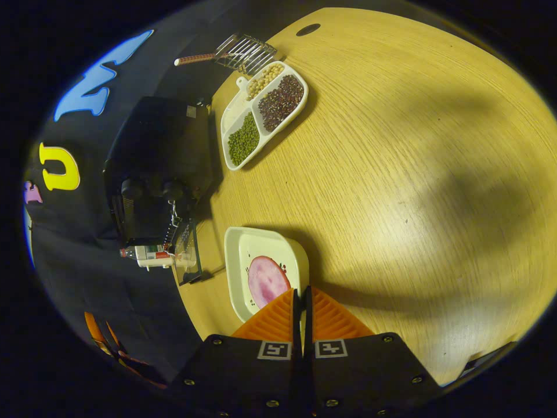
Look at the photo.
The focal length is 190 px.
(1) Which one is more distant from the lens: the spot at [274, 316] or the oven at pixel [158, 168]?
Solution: the oven at pixel [158, 168]
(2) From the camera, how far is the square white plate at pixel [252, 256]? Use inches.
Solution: approx. 8.2 in
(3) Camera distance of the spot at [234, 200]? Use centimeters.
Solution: approx. 26.1 cm
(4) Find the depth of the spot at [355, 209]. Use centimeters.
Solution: approx. 12.8 cm
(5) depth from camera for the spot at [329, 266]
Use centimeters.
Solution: approx. 14.2 cm
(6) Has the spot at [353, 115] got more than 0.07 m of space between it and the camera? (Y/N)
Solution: Y
